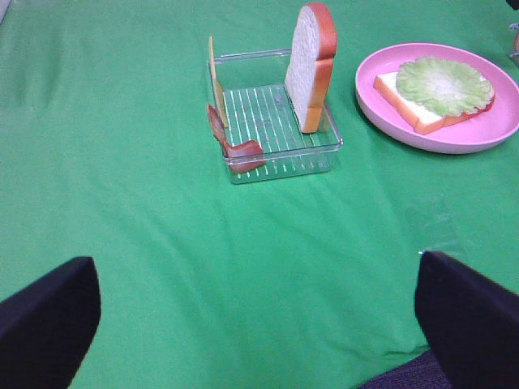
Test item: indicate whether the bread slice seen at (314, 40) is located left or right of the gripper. Pretty sure it's right.
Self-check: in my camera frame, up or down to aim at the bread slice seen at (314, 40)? Camera frame says up.
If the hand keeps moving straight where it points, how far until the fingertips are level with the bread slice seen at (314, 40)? 14.3 inches along the approach axis.
